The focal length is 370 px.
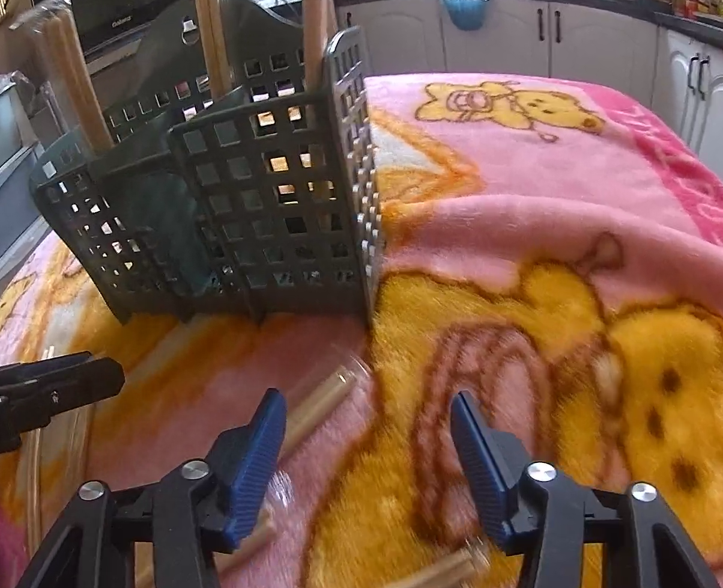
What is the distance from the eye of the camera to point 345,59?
11.0 centimetres

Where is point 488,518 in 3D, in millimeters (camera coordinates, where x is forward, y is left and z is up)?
(72, -30, -53)

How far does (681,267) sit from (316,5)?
0.698 feet

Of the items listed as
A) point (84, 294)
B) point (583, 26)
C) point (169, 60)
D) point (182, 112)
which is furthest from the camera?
point (583, 26)

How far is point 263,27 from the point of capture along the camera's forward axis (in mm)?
138

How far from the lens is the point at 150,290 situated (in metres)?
0.186

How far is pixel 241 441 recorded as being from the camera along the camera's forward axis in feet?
0.296

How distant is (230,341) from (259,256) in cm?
5.1

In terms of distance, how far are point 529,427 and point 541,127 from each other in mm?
295

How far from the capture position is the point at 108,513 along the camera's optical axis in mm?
56

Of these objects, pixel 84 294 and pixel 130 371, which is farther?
pixel 84 294

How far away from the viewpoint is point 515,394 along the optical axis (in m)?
0.133

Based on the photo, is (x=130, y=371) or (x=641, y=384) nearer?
(x=641, y=384)

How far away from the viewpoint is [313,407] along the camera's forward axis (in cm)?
14.3

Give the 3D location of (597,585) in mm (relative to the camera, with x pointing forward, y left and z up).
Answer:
(74, -78, -96)

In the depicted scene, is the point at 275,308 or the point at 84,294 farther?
the point at 84,294

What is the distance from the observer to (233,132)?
0.377 ft

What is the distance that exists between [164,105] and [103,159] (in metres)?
0.066

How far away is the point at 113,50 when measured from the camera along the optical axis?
0.547 m

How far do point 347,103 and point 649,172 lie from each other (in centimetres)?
27.2

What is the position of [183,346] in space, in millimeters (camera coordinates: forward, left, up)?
(181, 96, -28)

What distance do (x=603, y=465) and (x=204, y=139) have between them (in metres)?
0.187

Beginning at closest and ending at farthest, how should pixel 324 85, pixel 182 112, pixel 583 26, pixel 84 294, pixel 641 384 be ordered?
pixel 324 85 → pixel 641 384 → pixel 182 112 → pixel 84 294 → pixel 583 26
